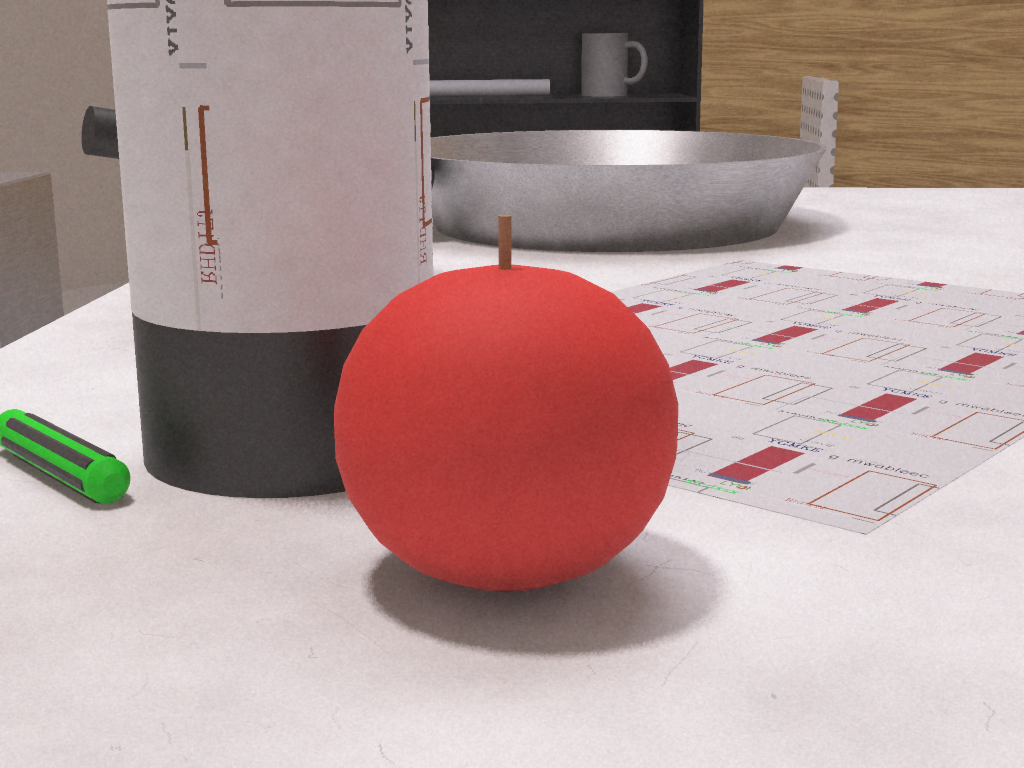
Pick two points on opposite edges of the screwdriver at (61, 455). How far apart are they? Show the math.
Actual size ≈ 1.1 cm
Edge pixels: (50, 476), (73, 435)
Size in pixels = √((73 - 50)² + (476 - 435)²) = 47 px
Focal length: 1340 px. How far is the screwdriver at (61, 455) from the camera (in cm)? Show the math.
Distance = focal length × actual size / size in pixels = 1340 × 1.1 / 47 = 31.4 cm
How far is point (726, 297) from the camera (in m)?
0.552
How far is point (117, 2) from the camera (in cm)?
30.4
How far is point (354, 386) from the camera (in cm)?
24.7
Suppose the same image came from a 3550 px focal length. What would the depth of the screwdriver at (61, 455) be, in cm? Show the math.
Distance = focal length × actual size / size in pixels = 3550 × 1.1 / 47 = 83.1 cm
